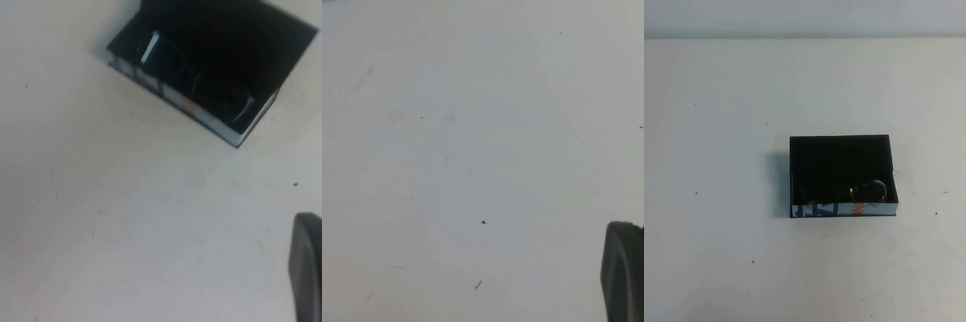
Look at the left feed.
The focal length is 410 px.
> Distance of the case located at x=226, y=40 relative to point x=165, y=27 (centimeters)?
roughly 6.5 centimeters
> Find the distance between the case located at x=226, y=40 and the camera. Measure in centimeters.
41.1 centimeters, roughly.
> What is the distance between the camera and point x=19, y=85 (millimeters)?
It's 468 millimeters away.
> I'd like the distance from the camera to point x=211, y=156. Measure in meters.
About 0.417 meters from the camera.
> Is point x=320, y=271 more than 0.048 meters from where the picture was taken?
yep
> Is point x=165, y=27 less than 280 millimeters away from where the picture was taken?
nope
